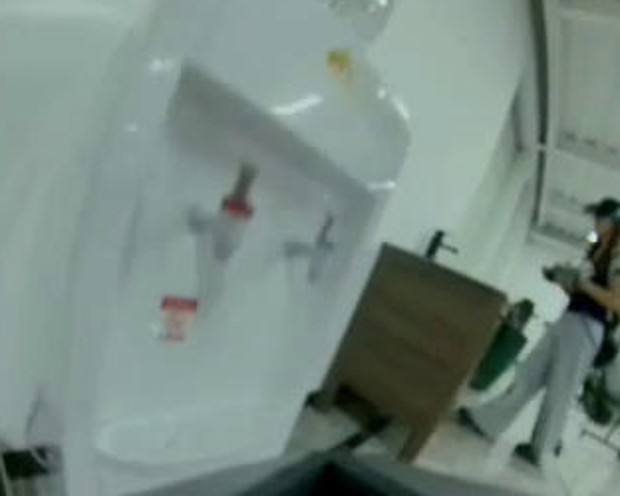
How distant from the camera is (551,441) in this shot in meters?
1.122

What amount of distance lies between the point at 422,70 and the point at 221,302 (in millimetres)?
1031

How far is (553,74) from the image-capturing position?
1.941 m

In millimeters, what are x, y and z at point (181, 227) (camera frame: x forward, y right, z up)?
(234, -102, 19)

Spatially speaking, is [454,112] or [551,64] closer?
[454,112]

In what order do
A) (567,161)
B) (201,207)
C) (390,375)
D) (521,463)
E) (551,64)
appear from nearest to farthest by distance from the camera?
(201,207) < (390,375) < (521,463) < (551,64) < (567,161)

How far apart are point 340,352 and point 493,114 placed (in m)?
1.600

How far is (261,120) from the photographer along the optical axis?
0.745 feet

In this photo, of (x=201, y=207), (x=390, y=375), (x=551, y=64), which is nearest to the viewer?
(x=201, y=207)

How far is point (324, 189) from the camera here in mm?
313

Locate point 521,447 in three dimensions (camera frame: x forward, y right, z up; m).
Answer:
(1.250, 1.237, -1.115)

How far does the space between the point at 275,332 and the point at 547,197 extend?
525.7 centimetres

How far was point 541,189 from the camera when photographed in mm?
3769

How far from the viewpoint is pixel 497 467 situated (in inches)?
42.90

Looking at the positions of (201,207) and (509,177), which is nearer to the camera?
(201,207)

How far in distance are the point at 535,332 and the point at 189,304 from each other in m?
6.272

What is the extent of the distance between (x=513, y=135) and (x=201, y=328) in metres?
3.648

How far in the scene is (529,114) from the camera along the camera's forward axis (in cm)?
245.6

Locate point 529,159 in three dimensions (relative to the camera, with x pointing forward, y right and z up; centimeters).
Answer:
(299.4, 249.2, 111.8)

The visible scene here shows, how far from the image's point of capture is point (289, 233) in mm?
313

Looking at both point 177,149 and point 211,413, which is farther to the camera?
point 211,413

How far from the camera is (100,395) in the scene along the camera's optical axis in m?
0.208

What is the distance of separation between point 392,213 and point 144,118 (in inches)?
39.64
